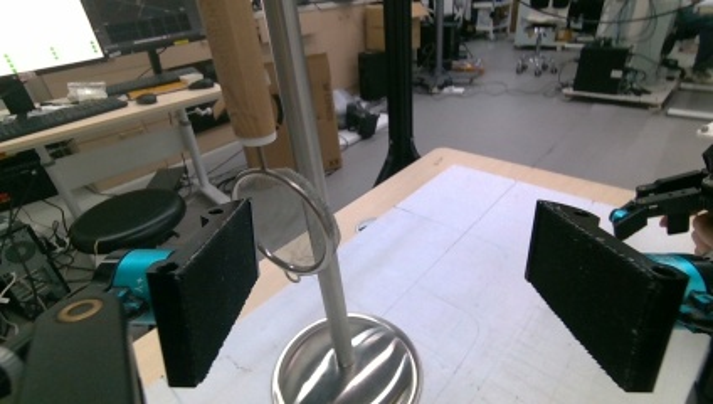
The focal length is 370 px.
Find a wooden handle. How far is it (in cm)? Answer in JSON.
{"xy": [229, 21], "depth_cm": 14.5}
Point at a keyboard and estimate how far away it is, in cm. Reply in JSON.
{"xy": [15, 128], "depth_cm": 117.0}
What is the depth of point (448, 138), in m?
2.490
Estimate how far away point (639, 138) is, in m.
2.224
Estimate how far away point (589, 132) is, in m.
2.366
